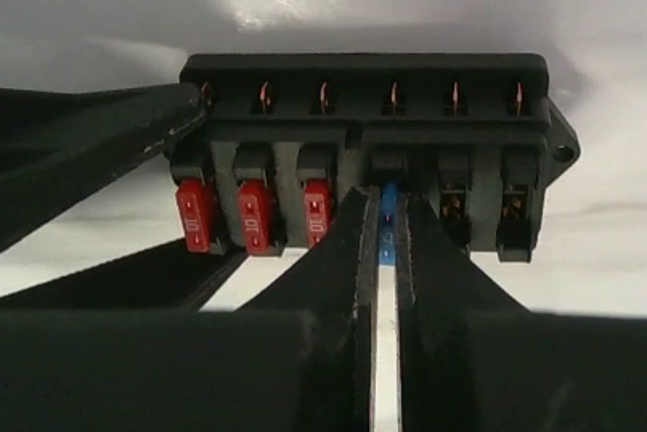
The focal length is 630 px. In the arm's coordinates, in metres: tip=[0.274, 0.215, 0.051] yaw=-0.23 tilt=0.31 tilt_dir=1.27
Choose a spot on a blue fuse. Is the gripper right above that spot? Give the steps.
Blue fuse: pixel (389, 195)
Going straight down, the gripper lands at: (377, 117)
Offset right in the image ≈ 0.004 m
Offset up in the image ≈ 0.006 m, after correcting for the viewing angle (in raw pixels, the point is below the landing spot)
Image right, in the arm's axes = (cos(yaw), sin(yaw)) = (cos(-0.23), sin(-0.23)) = (0.974, -0.228)
Image up, in the arm's axes = (-sin(yaw), cos(yaw)) = (0.228, 0.974)
Move = offset right × image right + offset up × image up = 0.004 × (0.974, -0.228) + 0.006 × (0.228, 0.974) = (0.005, 0.005) m
Target = tip + move = (0.274, 0.215) + (0.005, 0.005) = (0.279, 0.220) m
Distance to move = √(0.005² + 0.005²) = 0.007 m
Lined up (within 0.02 m)? 0.007 < 0.02, so yes
